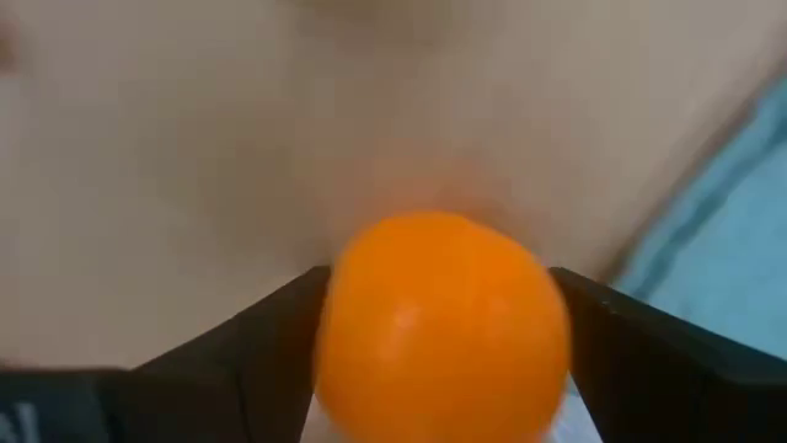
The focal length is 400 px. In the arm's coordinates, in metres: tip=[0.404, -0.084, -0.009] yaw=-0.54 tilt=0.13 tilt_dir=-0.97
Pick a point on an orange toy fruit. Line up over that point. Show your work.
Orange toy fruit: pixel (440, 369)
Going straight down, the gripper lands at: (430, 286)
Offset right in the image ≈ -0.006 m (measured parallel to the ground, though from here the point appears right of the landing spot)
Offset up in the image ≈ 0.004 m
Image right, in the arm's axes = (cos(yaw), sin(yaw)) = (cos(-0.54), sin(-0.54)) = (0.858, -0.514)
Image up, in the arm's axes = (-sin(yaw), cos(yaw)) = (0.514, 0.858)
Move = offset right × image right + offset up × image up = -0.006 × (0.858, -0.514) + 0.004 × (0.514, 0.858) = (-0.003, 0.007) m
Goal = tip + move = (0.404, -0.084) + (-0.003, 0.007) = (0.401, -0.077) m
Length of the move = √((-0.003)² + 0.007²) = 0.008 m
Lined up already (within 0.02 m)? 0.008 < 0.02, so yes
